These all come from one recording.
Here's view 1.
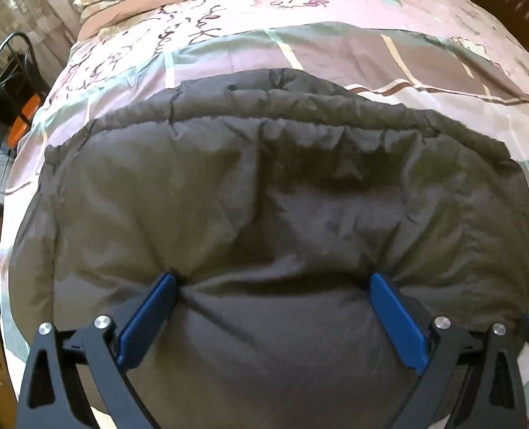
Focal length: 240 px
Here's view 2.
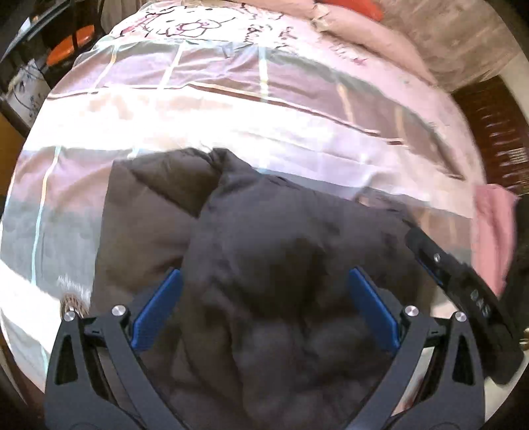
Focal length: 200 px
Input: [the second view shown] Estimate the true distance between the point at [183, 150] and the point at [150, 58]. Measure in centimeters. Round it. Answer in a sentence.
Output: From the point at [183, 150] to the point at [150, 58] it is 31 cm.
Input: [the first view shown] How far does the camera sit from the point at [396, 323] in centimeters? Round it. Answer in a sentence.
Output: Along the camera's viewing axis, the point at [396, 323] is 8 cm out.
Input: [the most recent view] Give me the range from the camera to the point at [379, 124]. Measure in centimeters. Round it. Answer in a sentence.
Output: The estimated depth of the point at [379, 124] from the camera is 41 cm.
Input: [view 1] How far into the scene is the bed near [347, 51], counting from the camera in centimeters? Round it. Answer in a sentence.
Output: The camera sees the bed near [347, 51] at a depth of 30 cm.
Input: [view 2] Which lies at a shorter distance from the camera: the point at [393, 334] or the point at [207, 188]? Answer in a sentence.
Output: In the depth comparison of the point at [393, 334] and the point at [207, 188], the closer one is the point at [393, 334].
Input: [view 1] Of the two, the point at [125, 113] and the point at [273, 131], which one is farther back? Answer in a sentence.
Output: Seen from the camera, of the point at [125, 113] and the point at [273, 131] the further one is the point at [125, 113].
